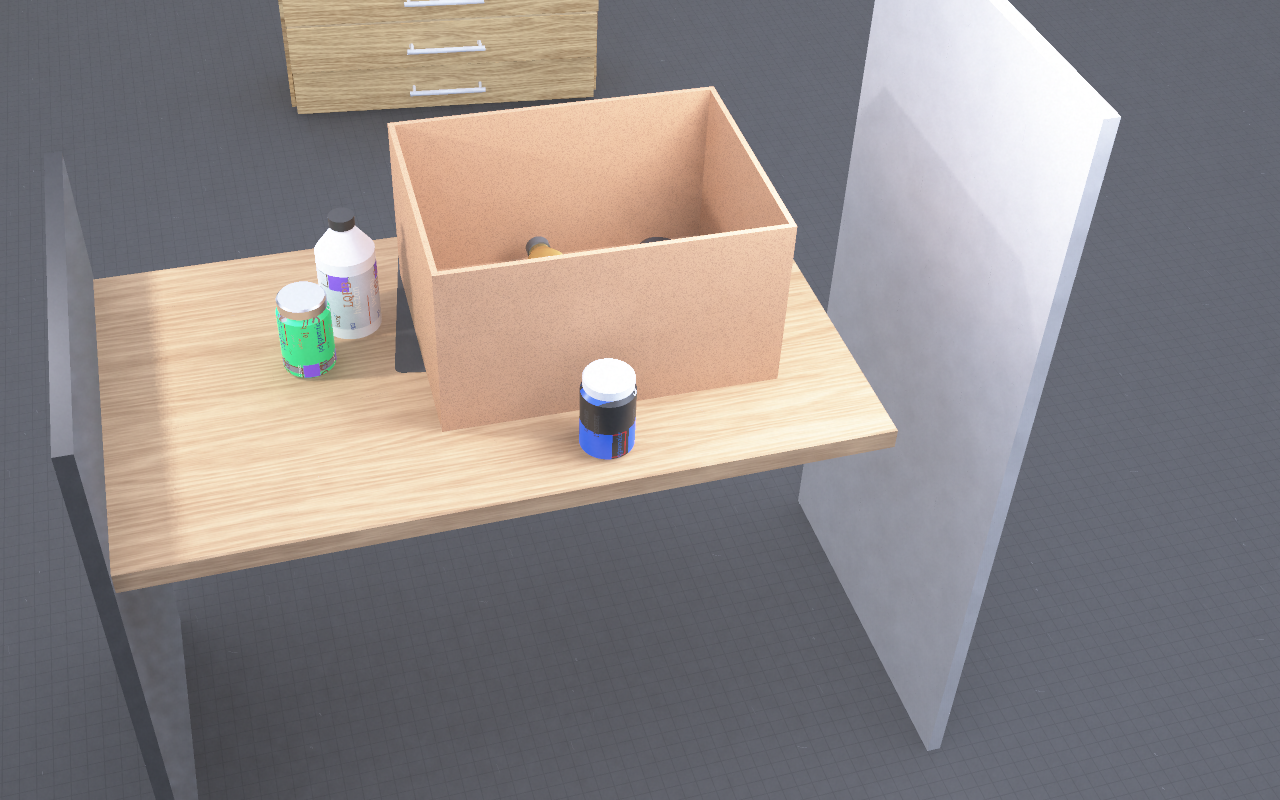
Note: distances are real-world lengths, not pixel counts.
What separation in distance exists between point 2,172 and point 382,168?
0.79 metres

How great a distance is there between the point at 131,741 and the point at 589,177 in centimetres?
105.3

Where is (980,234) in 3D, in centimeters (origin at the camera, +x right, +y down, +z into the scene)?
(40.2, -19.5, 180.7)

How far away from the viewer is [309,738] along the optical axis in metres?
2.21

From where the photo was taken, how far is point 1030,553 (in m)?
2.53

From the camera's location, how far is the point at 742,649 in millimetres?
2358

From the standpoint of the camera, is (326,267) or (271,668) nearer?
(326,267)

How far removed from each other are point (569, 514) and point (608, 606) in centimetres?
20.9

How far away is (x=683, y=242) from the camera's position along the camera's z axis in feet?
5.36

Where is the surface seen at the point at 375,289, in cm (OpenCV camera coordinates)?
(-31.4, -13.1, 181.5)

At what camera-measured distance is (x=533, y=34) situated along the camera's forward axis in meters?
3.36

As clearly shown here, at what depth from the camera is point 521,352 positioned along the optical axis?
167.5 cm

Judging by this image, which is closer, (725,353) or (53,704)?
(725,353)

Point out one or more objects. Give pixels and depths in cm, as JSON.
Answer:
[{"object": "bottle", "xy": [349, 276], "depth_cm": 177.3}]

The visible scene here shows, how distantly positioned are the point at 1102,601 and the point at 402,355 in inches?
49.84

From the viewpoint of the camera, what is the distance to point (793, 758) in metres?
2.21

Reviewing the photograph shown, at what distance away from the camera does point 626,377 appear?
1.65 metres

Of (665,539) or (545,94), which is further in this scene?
(545,94)
